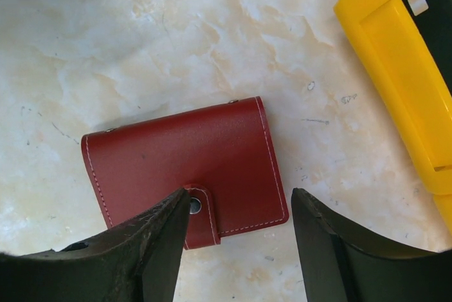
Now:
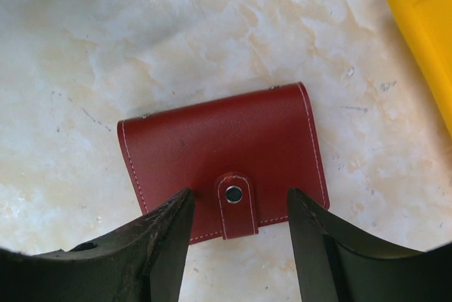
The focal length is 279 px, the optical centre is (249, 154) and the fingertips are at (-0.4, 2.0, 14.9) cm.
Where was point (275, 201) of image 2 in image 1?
[236, 211]
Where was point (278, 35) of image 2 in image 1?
[239, 51]
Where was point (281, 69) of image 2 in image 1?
[243, 84]
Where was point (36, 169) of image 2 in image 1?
[7, 181]
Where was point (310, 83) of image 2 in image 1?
[272, 97]
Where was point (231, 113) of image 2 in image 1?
[190, 127]
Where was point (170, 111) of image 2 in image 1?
[132, 125]
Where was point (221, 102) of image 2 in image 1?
[182, 116]
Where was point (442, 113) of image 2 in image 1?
[396, 126]
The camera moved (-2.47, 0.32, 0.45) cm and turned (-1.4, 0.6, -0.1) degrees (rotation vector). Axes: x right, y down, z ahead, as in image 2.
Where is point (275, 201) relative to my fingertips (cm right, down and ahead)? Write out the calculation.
Match in image 1: (236, 211)
Lens distortion: small
Without the rotation = (236, 211) rotated by (1.4, -0.6, 0.1) degrees = (233, 204)
Shift in x = 233 - 275 = -42 px
Pixels from centre = 233 - 249 = -16 px
Depth = (focal length * move right - pixels from centre * move ahead) / shift = (279 * (-2.47) - (-16) * 0.45) / (-42) = (-689.13 - (-7.2)) / (-42) = -681.93 / (-42) = 16.2 cm
Right of the camera = (x - centre x) * depth / focal length = (275 - 249) * 16.2 / 279 = 1.5 cm
Down from the camera = (y - centre y) * depth / focal length = (201 - 154) * 16.2 / 279 = 2.7 cm
Offset = (right, down, depth) - fingertips = (1.5, 2.7, 16.2) - (-0.4, 2.0, 14.9) = (1.9, 0.7, 1.3) cm
Would closing now pinch that exact spot? maybe
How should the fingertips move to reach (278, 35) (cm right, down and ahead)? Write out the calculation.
Match in image 1: (239, 51)
Lens distortion: small
Without the rotation = (239, 51) rotated by (1.4, -0.6, 0.1) degrees = (236, 43)
Shift in x = 236 - 278 = -42 px
Pixels from centre = 236 - 249 = -13 px
Depth = (focal length * move right - pixels from centre * move ahead) / shift = (279 * (-2.47) - (-13) * 0.45) / (-42) = (-689.13 - (-5.85)) / (-42) = -683.28 / (-42) = 16.3 cm
Right of the camera = (x - centre x) * depth / focal length = (278 - 249) * 16.3 / 279 = 1.7 cm
Down from the camera = (y - centre y) * depth / focal length = (35 - 154) * 16.3 / 279 = -7.0 cm
Offset = (right, down, depth) - fingertips = (1.7, -7.0, 16.3) - (-0.4, 2.0, 14.9) = (2.1, -9.0, 1.4) cm
Would closing now pinch that exact spot? no
